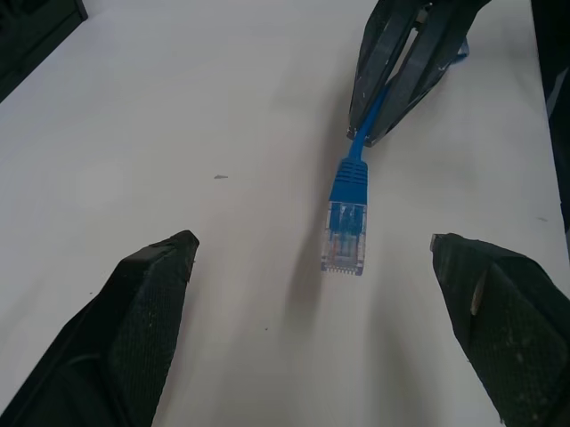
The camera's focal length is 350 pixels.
distance camera to the spot at column 465, row 26 - 12.9 cm
distance the spot at column 528, row 239 to the spot at column 337, row 241 - 10.5 cm
sensor-to-spot at column 528, row 239 distance - 15.8 cm
estimated 3D distance, the spot at column 465, row 26 to the spot at column 436, row 134 - 7.5 cm
farther of the spot at column 436, row 134 and the spot at column 364, row 72 - the spot at column 436, row 134
3D distance between the spot at column 122, row 294 and the spot at column 364, row 72 - 11.5 cm
the spot at column 337, row 241 camera depth - 11.1 cm
